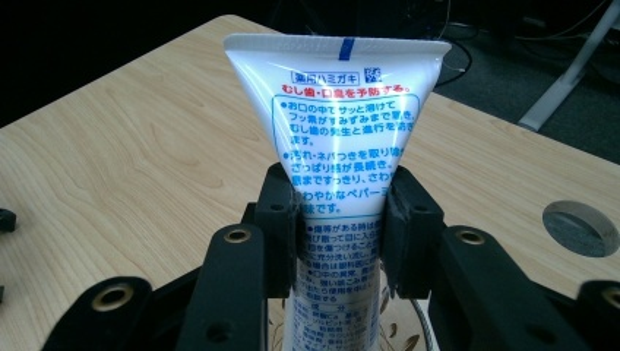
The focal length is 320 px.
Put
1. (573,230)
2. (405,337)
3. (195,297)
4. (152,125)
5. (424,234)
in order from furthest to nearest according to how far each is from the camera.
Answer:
(152,125), (573,230), (405,337), (424,234), (195,297)

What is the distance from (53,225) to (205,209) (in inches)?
5.61

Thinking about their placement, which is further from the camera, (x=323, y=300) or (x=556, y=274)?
(x=556, y=274)

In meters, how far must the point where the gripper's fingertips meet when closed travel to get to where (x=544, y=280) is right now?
0.20

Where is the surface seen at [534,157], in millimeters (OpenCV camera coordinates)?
(207, -17, 290)

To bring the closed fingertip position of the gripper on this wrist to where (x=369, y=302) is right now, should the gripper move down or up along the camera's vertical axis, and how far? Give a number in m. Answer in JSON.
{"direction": "down", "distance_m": 0.030}

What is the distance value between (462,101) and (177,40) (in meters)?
1.19

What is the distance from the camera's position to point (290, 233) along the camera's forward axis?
7.7cm

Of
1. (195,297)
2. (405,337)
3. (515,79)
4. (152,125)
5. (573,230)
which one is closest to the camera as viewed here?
(195,297)

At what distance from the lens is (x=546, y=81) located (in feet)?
4.47

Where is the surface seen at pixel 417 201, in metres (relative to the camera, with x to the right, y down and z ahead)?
(0.027, 0.007, 0.080)

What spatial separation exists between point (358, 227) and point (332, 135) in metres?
0.03

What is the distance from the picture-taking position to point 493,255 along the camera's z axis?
0.217ft

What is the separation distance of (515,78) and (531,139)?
135.0 cm

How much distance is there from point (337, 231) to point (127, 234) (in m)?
0.25

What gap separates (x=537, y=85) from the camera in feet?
4.43

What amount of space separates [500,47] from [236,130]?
167.4 cm

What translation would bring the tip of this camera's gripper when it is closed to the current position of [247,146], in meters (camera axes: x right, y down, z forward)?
(-0.073, -0.036, 0.219)

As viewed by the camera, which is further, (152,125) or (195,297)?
(152,125)

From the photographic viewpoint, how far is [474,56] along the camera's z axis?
1521 millimetres

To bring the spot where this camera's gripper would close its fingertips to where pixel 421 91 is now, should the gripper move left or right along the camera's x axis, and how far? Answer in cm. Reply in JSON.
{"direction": "right", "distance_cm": 2.1}

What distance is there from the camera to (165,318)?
2.52 inches

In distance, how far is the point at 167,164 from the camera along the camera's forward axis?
1.066 feet

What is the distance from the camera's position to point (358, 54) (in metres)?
0.08

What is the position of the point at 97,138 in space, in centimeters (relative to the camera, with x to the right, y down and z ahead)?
(-24.3, -4.2, 36.2)

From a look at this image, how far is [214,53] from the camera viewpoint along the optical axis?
459 mm

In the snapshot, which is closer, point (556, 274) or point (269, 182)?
point (269, 182)
